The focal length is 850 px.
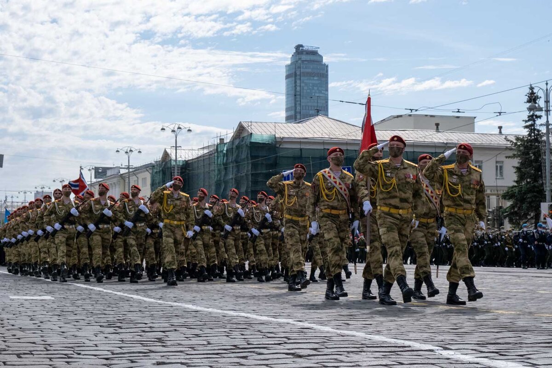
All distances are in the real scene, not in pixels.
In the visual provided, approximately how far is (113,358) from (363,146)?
12.7 meters

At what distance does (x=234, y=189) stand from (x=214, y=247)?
1.53 metres

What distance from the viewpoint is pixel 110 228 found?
17422mm

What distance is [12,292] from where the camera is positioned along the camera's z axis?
1352 centimetres

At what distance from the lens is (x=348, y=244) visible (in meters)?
14.9

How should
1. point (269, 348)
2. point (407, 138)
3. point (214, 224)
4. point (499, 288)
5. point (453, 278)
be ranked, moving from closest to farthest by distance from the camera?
point (269, 348) < point (453, 278) < point (499, 288) < point (214, 224) < point (407, 138)

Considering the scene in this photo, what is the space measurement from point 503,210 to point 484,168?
1680cm

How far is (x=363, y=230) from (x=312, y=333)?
7370 mm

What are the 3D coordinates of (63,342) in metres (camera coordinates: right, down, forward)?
(-1.72, 1.28, 6.91)

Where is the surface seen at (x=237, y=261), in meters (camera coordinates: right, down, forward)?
(-0.80, 1.60, 17.58)

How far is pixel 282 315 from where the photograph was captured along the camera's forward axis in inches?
356

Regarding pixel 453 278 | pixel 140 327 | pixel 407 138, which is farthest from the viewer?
pixel 407 138

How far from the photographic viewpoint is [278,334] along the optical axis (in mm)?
7207

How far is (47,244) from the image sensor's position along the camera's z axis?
714 inches

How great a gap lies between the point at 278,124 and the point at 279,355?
2458 inches

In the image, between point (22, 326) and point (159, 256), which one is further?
point (159, 256)

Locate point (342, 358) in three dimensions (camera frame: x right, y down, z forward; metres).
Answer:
(0.45, 1.19, 5.78)

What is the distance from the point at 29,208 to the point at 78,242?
5.36 m

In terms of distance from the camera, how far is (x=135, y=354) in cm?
611

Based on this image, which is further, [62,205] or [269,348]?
[62,205]

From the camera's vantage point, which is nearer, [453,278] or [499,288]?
[453,278]

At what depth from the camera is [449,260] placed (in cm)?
3309

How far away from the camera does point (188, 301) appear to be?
36.7 feet
